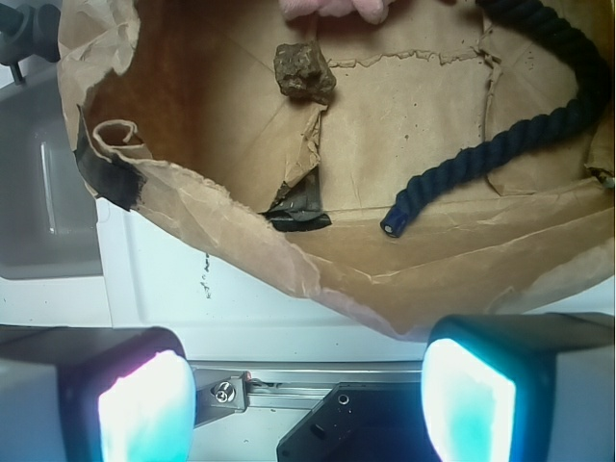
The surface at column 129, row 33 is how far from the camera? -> 11.3 centimetres.
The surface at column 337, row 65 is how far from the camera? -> 19.3 centimetres.
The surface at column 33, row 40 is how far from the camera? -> 23.1 centimetres.
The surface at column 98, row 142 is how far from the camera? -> 8.2 centimetres.
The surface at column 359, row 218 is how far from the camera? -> 19.6 centimetres.
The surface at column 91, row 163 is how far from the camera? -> 9.2 centimetres.
